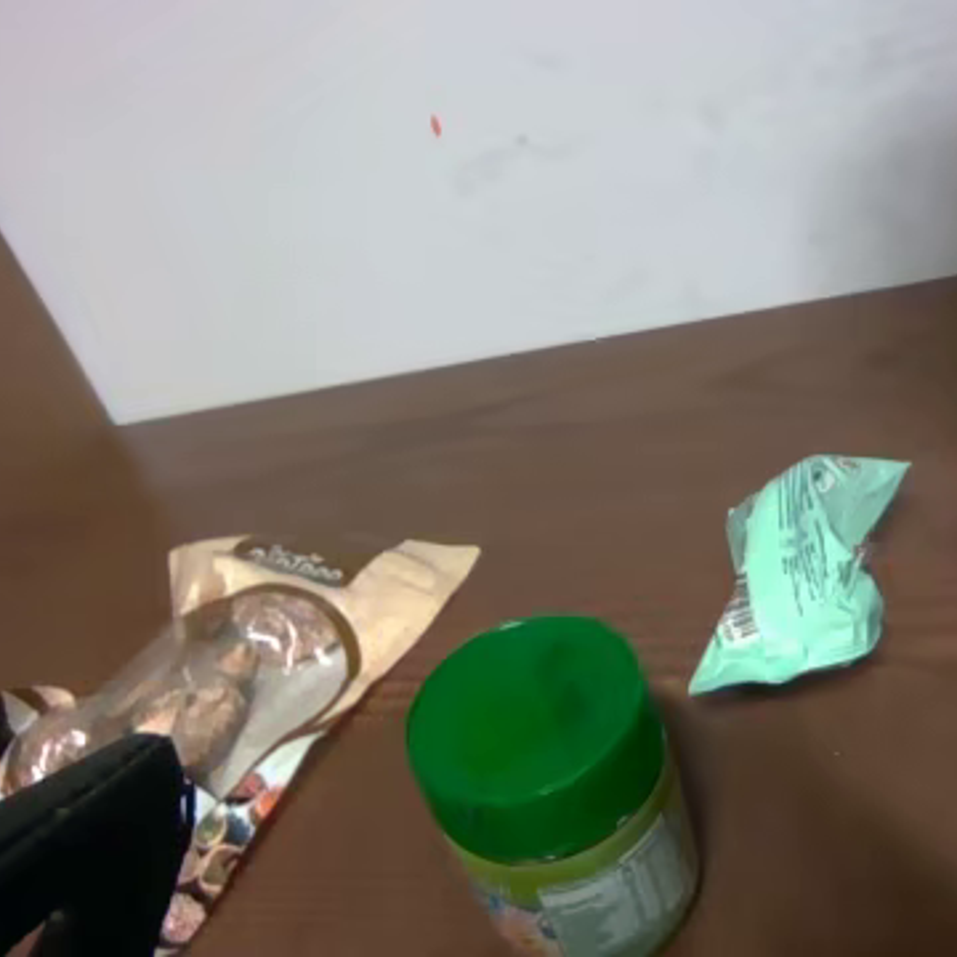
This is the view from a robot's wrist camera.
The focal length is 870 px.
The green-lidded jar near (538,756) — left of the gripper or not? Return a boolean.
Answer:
True
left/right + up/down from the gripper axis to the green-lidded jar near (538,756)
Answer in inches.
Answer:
Left: 0.6 in; down: 3.3 in
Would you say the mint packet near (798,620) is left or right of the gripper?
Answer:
Right
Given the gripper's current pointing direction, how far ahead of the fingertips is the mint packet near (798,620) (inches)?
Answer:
6.7 in
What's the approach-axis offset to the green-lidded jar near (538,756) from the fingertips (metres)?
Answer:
0.091 m
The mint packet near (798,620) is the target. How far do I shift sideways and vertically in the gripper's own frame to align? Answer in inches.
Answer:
Right: 2.7 in; down: 3.9 in
